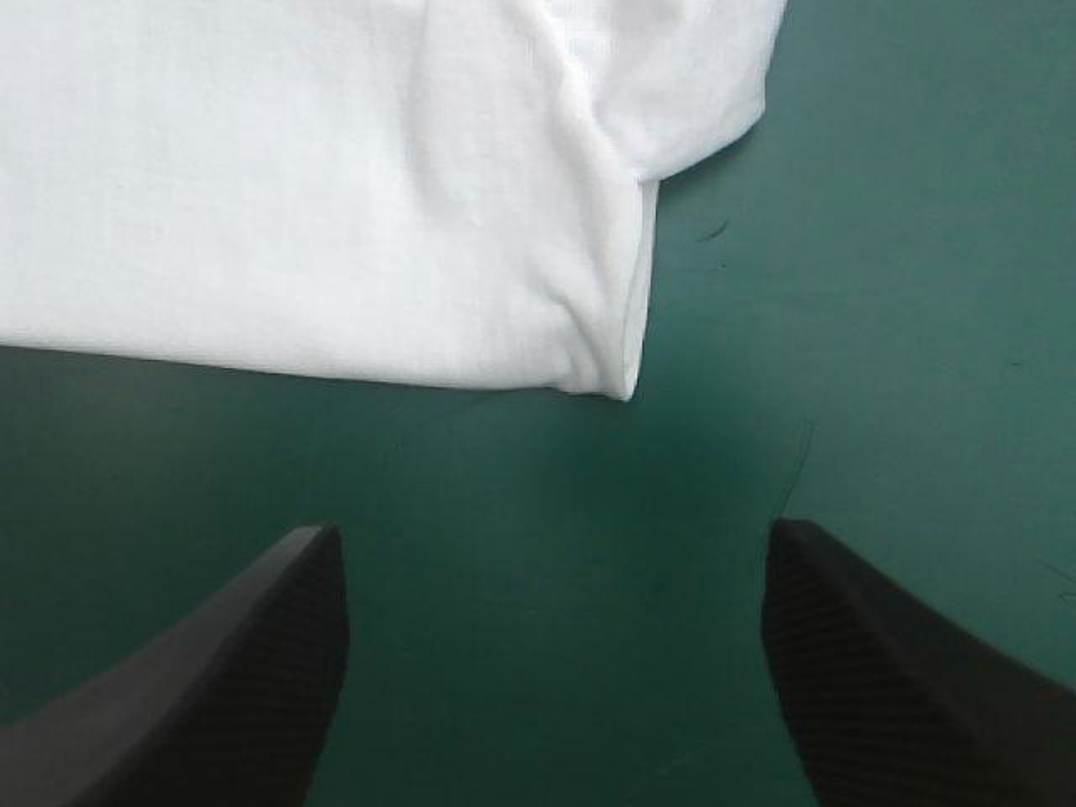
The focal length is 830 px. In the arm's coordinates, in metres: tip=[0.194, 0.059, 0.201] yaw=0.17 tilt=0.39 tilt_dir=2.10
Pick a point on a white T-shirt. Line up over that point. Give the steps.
White T-shirt: at (345, 189)
Going straight down, the gripper lands at: (598, 476)
Gap right in the picture ≈ -0.077 m
Gap up in the picture ≈ 0.083 m
Picture right, in the arm's axes = (cos(yaw), sin(yaw)) = (cos(0.17), sin(0.17)) = (0.986, 0.169)
Picture up, in the arm's axes = (-sin(yaw), cos(yaw)) = (-0.169, 0.986)
Move = gap right × picture right + gap up × picture up = -0.077 × (0.986, 0.169) + 0.083 × (-0.169, 0.986) = (-0.090, 0.069) m
Target = tip + move = (0.194, 0.059) + (-0.090, 0.069) = (0.104, 0.128) m
Length of the move = √((-0.090)² + 0.069²) = 0.113 m
Lined up to begin with (within 0.02 m)? 0.113 ≥ 0.02, so no
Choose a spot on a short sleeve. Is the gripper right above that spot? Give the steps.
Short sleeve: at (675, 68)
Going straight down, the gripper lands at: (598, 476)
Gap right in the picture ≈ 0.019 m
Gap up in the picture ≈ 0.108 m
Picture right, in the arm's axes = (cos(yaw), sin(yaw)) = (cos(0.17), sin(0.17)) = (0.986, 0.169)
Picture up, in the arm's axes = (-sin(yaw), cos(yaw)) = (-0.169, 0.986)
Move = gap right × picture right + gap up × picture up = 0.019 × (0.986, 0.169) + 0.108 × (-0.169, 0.986) = (0.000, 0.110) m
Target = tip + move = (0.194, 0.059) + (0.000, 0.110) = (0.194, 0.169) m
Length of the move = √(0.000² + 0.110²) = 0.110 m
Lined up (within 0.02 m)? 0.110 ≥ 0.02, so no
